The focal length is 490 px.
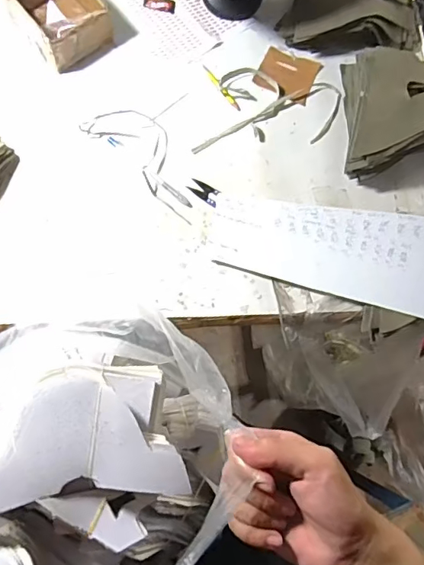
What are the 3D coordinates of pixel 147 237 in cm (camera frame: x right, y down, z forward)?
(-8.3, -5.9, 63.4)

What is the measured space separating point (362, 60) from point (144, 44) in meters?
0.316

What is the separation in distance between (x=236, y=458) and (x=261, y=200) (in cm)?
37.2

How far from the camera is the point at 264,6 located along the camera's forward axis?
2.433 ft

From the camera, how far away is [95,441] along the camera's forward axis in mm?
398

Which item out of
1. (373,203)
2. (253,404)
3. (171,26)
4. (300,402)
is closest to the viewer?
(373,203)

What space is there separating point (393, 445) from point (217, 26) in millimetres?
1142

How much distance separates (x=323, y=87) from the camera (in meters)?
0.706

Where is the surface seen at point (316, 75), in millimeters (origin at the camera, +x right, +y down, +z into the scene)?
(156, -309, 715)

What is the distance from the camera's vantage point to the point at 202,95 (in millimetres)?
689

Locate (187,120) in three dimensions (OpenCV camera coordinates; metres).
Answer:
(-0.034, -0.227, 0.678)

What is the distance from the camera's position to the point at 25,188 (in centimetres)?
64.1

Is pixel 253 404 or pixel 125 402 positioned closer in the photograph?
pixel 125 402

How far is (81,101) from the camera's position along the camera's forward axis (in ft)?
2.234

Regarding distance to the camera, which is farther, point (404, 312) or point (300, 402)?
point (300, 402)

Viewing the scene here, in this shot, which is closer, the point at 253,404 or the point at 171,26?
the point at 171,26

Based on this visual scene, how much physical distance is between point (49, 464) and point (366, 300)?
1.304 ft

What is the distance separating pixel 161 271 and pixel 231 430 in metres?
0.280

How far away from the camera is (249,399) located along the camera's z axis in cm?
140.4

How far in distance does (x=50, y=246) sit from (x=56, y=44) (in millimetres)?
279

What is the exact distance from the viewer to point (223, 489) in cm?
37.9

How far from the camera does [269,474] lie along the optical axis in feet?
1.166

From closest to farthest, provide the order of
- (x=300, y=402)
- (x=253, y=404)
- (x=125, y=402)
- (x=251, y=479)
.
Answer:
(x=251, y=479), (x=125, y=402), (x=300, y=402), (x=253, y=404)
